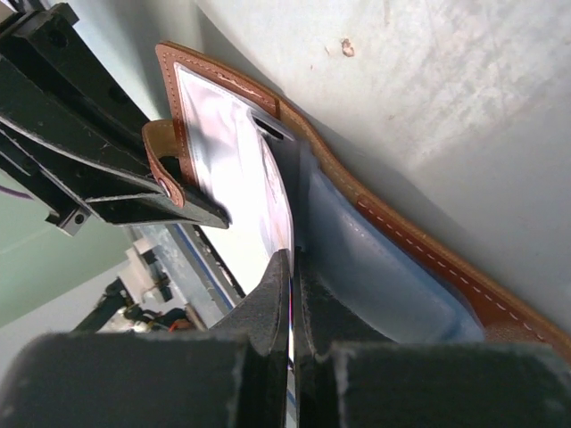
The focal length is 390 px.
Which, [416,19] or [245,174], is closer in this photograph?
[416,19]

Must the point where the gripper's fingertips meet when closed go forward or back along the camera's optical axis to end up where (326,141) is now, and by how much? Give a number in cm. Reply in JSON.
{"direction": "back", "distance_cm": 3.6}

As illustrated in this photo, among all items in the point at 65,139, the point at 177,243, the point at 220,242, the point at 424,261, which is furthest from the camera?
the point at 177,243

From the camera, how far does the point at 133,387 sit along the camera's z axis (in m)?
0.031

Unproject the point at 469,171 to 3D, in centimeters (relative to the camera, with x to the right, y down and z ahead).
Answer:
(3.7, -0.9, 7.7)

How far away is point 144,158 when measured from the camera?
18.9 centimetres

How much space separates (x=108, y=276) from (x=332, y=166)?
82.15 inches

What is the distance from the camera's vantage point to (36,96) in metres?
0.166

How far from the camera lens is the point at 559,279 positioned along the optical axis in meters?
0.072

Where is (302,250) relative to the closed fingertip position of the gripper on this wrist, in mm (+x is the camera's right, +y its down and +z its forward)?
(4, -3, 1)

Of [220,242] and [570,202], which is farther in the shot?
[220,242]

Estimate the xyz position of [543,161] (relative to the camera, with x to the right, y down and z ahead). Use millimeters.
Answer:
(44, -9, 64)

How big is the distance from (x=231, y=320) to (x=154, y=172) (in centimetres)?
10.9

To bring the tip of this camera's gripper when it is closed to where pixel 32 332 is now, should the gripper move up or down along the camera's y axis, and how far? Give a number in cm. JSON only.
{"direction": "down", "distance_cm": 54.6}

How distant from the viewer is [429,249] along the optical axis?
9.5cm

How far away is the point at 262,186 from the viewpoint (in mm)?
152

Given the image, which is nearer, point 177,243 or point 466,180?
point 466,180

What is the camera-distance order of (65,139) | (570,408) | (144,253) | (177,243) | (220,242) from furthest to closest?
1. (144,253)
2. (177,243)
3. (220,242)
4. (65,139)
5. (570,408)

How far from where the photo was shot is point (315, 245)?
141mm

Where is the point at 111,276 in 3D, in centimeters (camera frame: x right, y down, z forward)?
(-87.1, 31.6, 195.1)

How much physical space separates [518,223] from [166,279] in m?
0.979

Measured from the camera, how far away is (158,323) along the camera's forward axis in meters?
1.057

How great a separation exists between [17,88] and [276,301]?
14.8 cm

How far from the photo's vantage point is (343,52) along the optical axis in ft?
0.293

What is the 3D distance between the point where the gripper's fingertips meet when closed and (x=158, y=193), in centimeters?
8.4

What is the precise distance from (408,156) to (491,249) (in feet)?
0.090

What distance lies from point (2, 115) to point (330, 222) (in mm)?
141
